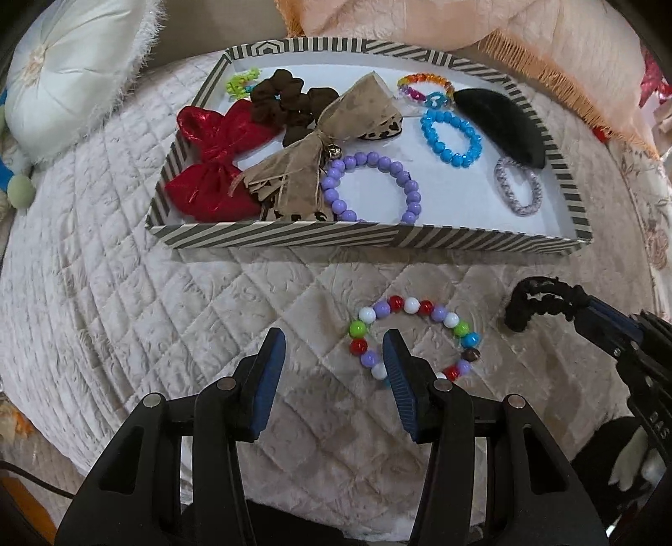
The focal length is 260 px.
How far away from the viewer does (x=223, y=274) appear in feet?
0.501

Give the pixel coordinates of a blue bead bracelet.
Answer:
(451, 132)

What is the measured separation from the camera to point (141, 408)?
0.057m

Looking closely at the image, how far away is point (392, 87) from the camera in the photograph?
204 mm

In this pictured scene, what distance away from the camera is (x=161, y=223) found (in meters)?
0.134

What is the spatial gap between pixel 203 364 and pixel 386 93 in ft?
0.677

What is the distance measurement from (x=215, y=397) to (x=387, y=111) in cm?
18.2

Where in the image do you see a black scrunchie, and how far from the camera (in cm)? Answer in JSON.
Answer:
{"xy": [538, 300], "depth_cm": 12.2}

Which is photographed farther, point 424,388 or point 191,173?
point 191,173

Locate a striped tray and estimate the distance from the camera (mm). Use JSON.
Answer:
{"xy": [369, 237], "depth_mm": 141}

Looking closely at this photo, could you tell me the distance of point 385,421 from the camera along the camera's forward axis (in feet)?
0.421

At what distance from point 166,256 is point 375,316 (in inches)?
5.80

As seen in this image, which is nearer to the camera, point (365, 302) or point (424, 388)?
point (424, 388)

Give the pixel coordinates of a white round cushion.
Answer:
[71, 71]

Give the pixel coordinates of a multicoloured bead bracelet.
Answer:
(416, 336)

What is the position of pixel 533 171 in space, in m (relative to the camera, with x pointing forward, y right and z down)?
(0.184, 0.199, -0.103)

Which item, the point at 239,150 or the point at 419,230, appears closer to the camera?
the point at 419,230

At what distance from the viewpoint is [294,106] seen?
0.154 metres

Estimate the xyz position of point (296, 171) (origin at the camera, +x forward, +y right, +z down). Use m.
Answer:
(0.145, -0.021, -0.062)

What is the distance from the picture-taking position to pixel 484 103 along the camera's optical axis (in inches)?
6.73

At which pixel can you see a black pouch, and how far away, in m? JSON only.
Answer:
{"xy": [500, 121], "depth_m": 0.167}

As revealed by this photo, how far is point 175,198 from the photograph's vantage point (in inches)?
5.41

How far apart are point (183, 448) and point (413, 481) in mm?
146
